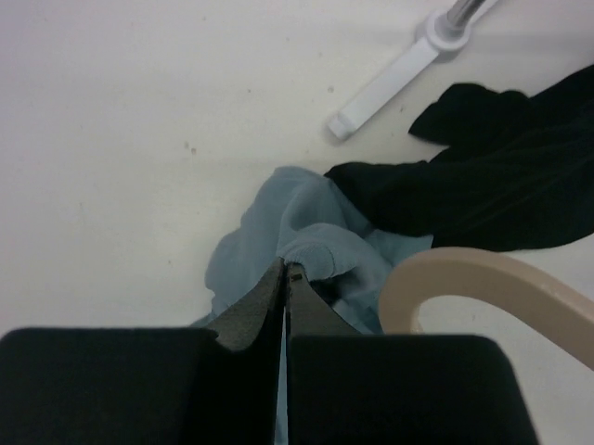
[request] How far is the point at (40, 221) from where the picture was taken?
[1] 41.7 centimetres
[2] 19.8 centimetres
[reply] 1
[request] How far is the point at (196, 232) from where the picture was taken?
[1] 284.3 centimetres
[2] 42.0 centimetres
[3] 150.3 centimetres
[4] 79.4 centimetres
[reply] 2
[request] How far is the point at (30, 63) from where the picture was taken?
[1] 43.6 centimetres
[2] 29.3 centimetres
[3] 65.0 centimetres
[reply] 1
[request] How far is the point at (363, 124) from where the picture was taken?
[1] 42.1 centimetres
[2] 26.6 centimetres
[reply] 1
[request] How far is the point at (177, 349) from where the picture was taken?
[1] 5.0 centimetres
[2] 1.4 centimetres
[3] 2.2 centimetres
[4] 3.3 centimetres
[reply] 4
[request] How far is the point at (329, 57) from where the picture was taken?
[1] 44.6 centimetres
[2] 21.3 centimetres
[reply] 1
